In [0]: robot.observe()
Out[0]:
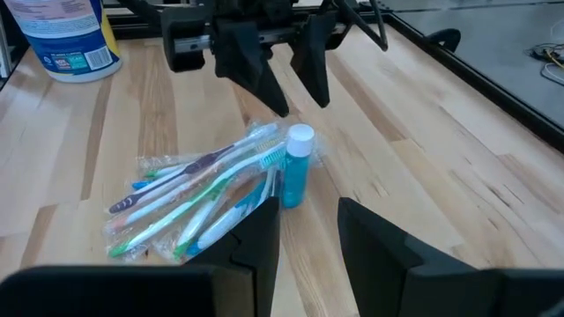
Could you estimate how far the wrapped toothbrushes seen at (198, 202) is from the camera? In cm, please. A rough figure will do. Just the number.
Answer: 27
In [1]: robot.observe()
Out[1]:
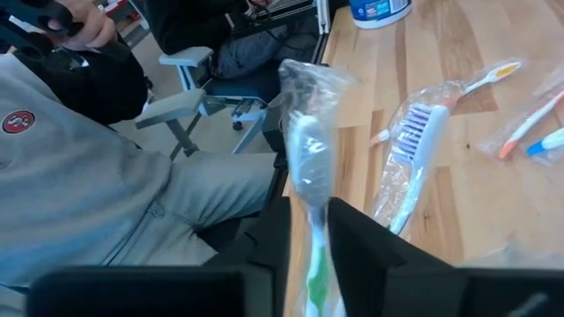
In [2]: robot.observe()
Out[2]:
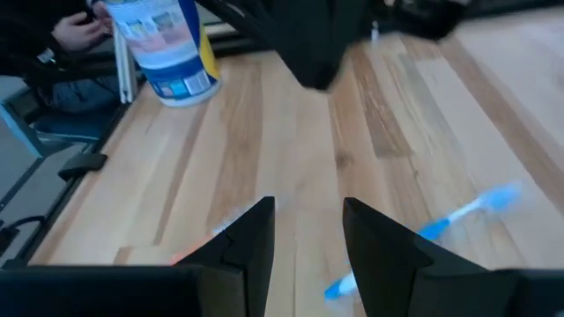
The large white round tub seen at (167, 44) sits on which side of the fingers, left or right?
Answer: left
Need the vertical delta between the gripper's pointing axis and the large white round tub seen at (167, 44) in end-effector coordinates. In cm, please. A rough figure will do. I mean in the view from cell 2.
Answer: up 7
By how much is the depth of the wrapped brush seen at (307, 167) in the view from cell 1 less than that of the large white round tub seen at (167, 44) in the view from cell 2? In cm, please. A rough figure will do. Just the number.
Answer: 27
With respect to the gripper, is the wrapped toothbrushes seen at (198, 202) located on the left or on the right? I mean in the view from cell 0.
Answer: left
